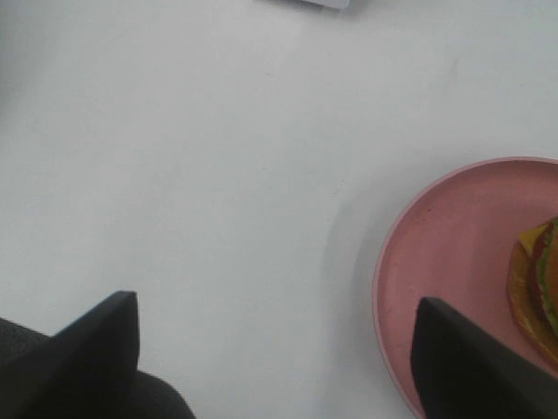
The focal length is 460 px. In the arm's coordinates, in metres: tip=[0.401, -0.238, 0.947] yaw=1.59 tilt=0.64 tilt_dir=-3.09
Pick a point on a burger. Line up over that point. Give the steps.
Burger: at (549, 290)
Where the gripper would land: (286, 349)
Error right in the image: about 0.137 m
Error up in the image: about 0.031 m
Image right, in the arm's axes = (cos(yaw), sin(yaw)) = (cos(1.59), sin(1.59)) = (-0.019, 1.000)
Image up, in the arm's axes = (-sin(yaw), cos(yaw)) = (-1.000, -0.019)
Move = error right * image right + error up * image up = 0.137 * (-0.019, 1.000) + 0.031 * (-1.000, -0.019) = (-0.034, 0.136) m
New position = tip + move = (0.401, -0.238) + (-0.034, 0.136) = (0.367, -0.102) m
Length of the move = sqrt((-0.034)^2 + 0.136^2) = 0.140 m
Lined up to begin with (within 0.02 m)? 0.140 >= 0.02, so no
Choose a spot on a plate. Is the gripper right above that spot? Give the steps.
Plate: at (446, 251)
Where the gripper would land: (286, 349)
Error right in the image: about 0.104 m
Error up in the image: about 0.061 m
Image right, in the arm's axes = (cos(yaw), sin(yaw)) = (cos(1.59), sin(1.59)) = (-0.019, 1.000)
Image up, in the arm's axes = (-sin(yaw), cos(yaw)) = (-1.000, -0.019)
Move = error right * image right + error up * image up = 0.104 * (-0.019, 1.000) + 0.061 * (-1.000, -0.019) = (-0.063, 0.103) m
New position = tip + move = (0.401, -0.238) + (-0.063, 0.103) = (0.338, -0.135) m
Length of the move = sqrt((-0.063)^2 + 0.103^2) = 0.121 m
Lined up (within 0.02 m)? 0.121 >= 0.02, so no
